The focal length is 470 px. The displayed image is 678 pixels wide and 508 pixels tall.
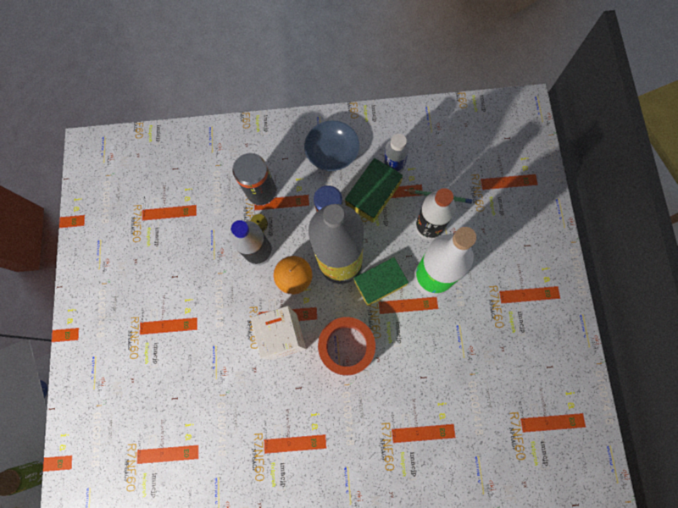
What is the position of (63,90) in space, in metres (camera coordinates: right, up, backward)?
(-1.276, 0.759, -2.190)

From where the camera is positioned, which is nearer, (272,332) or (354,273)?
(272,332)

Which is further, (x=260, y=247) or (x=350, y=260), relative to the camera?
(x=260, y=247)

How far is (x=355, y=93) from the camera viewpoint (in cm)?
213.0

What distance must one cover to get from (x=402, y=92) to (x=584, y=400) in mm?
1596

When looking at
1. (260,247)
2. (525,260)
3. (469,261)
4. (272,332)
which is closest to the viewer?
(469,261)

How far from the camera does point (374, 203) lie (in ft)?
3.151

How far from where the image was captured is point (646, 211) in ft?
2.597

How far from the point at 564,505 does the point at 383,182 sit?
2.255ft

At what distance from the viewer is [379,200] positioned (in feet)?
3.155

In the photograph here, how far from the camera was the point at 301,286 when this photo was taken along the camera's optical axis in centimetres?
90.9

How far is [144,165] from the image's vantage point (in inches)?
41.06

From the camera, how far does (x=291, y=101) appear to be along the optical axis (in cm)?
213.2

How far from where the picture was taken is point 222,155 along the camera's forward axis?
104.2 cm

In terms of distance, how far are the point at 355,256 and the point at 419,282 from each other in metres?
0.179

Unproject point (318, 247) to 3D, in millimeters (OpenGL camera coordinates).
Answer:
(-32, 10, -735)

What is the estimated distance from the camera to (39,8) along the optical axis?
230.7 cm

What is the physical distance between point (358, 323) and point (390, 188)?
0.284 meters

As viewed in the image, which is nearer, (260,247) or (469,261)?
(469,261)

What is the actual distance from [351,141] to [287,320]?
0.427 metres

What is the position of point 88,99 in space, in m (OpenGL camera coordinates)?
(-1.150, 0.710, -2.173)

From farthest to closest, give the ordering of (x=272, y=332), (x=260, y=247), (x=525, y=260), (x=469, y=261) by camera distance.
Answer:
(x=525, y=260), (x=260, y=247), (x=272, y=332), (x=469, y=261)

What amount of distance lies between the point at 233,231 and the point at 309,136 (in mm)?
313
